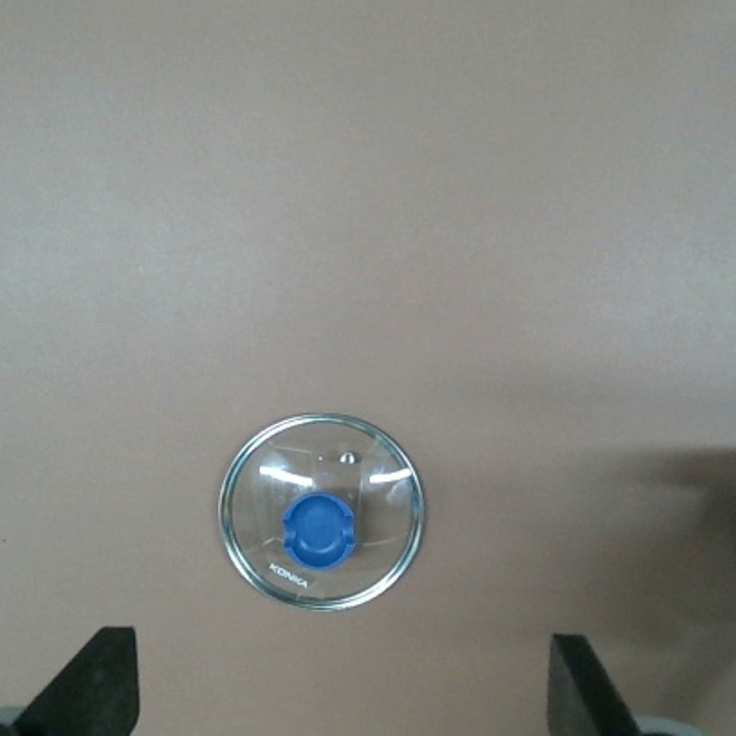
[INFO] the lid left/right of gripper: left
[INFO] the lid distance from lens: 53.5 cm
